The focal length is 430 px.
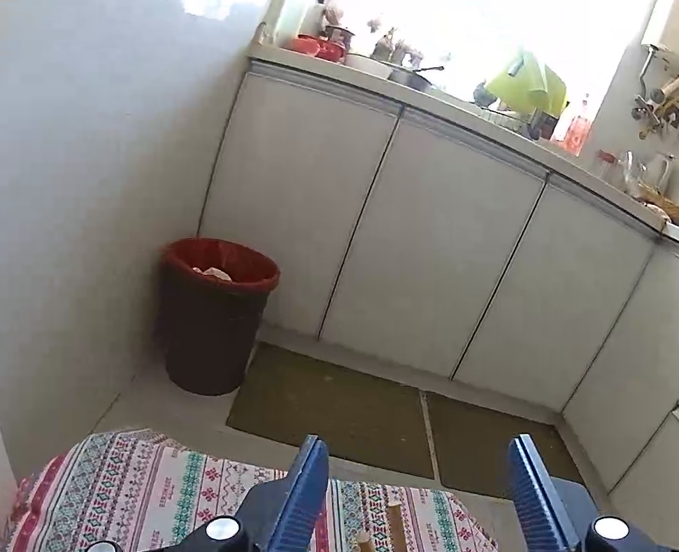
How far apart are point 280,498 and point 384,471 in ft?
2.941

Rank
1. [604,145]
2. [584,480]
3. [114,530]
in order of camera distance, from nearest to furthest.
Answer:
[114,530] < [584,480] < [604,145]

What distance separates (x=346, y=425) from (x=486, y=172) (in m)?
0.710

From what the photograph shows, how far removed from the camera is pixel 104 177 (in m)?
0.566

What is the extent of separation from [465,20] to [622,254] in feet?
3.503

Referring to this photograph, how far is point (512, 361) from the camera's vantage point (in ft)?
3.829

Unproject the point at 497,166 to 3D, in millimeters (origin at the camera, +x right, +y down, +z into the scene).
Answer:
(377, -281, 995)

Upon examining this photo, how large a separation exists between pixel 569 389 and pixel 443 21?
1.417m

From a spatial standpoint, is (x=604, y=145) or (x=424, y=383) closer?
(x=424, y=383)

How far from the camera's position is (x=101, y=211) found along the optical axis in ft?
1.956

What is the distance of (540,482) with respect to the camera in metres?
0.083

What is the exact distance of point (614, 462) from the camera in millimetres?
876

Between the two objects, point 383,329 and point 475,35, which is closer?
point 383,329

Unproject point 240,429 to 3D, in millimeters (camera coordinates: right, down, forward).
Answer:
(-227, 323, 886)

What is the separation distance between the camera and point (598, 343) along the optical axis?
3.654 feet

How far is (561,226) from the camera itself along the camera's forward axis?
1.021 m

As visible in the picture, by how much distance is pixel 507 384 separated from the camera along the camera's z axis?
119.8cm

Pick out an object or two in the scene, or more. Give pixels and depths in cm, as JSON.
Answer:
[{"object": "white cabinets", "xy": [437, 262], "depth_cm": 108.9}, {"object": "red-lined bin", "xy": [217, 324], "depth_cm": 88.8}, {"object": "striped tablecloth", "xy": [143, 513], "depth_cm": 36.5}]
